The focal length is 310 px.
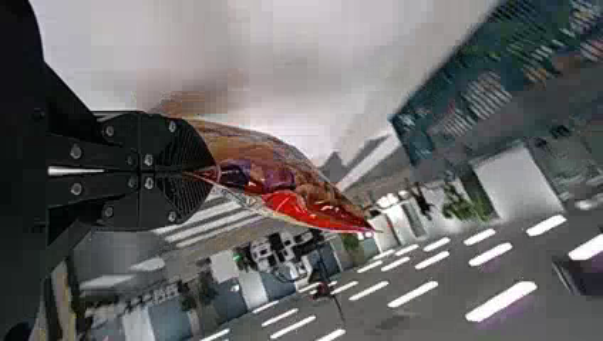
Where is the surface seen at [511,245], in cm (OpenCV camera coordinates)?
(498.9, 185.3, 746.0)

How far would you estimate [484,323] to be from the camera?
4.15 m

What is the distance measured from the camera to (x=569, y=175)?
322.70 inches

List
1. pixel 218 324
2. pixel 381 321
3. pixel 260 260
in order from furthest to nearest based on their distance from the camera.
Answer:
pixel 218 324 → pixel 260 260 → pixel 381 321

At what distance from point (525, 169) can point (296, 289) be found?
1122.4 centimetres

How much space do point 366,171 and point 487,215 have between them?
6.68 metres

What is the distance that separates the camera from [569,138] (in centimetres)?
808.1

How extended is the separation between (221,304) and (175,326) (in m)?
2.09

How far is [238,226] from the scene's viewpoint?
6204 mm

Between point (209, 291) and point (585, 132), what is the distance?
48.493ft

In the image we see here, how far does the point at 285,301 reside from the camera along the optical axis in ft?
42.59

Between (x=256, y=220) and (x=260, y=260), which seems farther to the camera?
(x=260, y=260)

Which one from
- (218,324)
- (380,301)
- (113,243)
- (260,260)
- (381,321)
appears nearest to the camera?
(113,243)

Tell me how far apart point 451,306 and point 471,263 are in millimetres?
2579

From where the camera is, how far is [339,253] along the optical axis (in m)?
16.16

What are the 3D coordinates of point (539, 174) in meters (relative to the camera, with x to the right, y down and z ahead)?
(6.574, 0.137, 8.625)

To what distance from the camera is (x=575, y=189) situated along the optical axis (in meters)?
8.13

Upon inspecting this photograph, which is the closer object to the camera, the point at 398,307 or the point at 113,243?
the point at 113,243

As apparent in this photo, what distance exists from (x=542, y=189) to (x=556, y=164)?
78.4 cm

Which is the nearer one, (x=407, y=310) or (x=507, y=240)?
(x=407, y=310)

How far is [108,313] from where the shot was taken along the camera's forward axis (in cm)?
992.9

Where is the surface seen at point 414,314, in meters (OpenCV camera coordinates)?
(1.908, 2.573, 5.416)

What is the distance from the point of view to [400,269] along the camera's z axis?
33.878 feet
